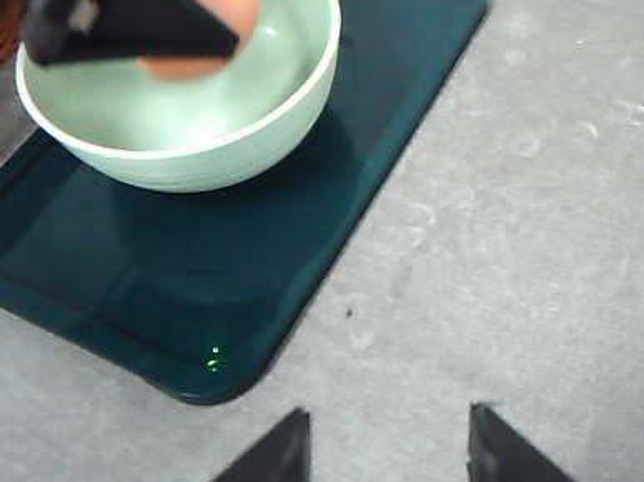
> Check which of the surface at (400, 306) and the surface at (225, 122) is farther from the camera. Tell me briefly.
The surface at (225, 122) is farther.
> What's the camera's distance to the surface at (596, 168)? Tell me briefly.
It's 331 millimeters away.
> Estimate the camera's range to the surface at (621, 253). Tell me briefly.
It's about 307 millimeters away.
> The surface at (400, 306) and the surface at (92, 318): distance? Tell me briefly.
Roughly 126 millimeters.
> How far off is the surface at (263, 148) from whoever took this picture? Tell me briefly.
Somewhere near 297 millimeters.
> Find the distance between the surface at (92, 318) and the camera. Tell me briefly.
Approximately 317 millimeters.
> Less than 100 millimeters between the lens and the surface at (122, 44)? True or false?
false
